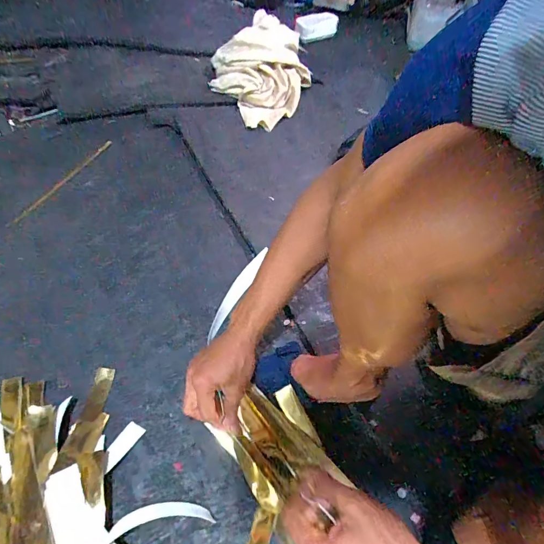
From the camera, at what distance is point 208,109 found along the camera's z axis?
85.1 cm

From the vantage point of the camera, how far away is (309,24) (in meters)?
1.009

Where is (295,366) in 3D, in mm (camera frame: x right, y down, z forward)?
(34, 140, 540)

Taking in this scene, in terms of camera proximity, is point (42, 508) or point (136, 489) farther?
point (136, 489)

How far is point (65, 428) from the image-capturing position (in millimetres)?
485

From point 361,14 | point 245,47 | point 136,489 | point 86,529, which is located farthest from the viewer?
point 361,14

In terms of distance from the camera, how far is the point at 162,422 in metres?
0.519

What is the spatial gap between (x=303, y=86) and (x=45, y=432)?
910mm

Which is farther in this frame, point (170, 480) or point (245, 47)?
point (245, 47)

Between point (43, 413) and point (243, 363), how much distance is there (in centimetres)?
27.0

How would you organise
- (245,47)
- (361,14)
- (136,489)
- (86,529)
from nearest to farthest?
(86,529), (136,489), (245,47), (361,14)

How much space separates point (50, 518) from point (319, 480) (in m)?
0.310

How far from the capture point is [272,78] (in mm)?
874

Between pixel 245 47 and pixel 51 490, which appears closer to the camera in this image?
pixel 51 490

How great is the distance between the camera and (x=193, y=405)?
1.531 ft

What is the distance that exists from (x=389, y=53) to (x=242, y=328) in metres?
1.064

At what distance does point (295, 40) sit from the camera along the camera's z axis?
3.218 ft

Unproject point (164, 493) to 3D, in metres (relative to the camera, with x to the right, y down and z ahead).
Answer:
(-0.139, 0.286, 0.469)

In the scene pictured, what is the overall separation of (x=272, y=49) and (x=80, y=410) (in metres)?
0.951

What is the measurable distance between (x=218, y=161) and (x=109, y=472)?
0.608 meters

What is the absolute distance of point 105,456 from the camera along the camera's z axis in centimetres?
47.0

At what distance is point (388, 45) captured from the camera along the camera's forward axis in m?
1.125

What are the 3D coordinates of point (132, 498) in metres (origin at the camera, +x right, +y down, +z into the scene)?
(-0.177, 0.286, 0.458)
